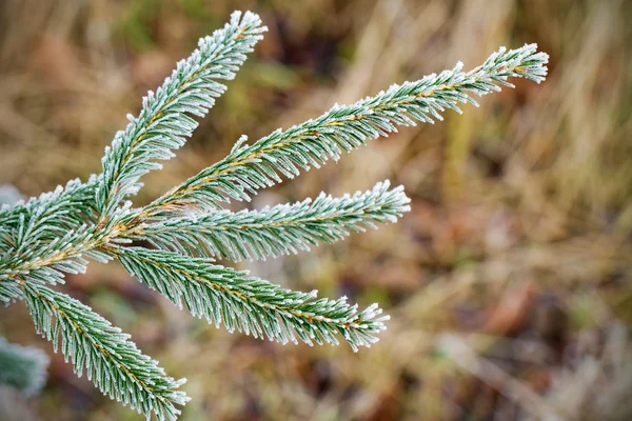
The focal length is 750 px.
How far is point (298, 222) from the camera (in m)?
0.300
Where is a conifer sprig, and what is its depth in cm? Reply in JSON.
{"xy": [346, 129], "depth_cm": 29.3}
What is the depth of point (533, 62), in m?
0.275
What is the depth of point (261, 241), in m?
0.302
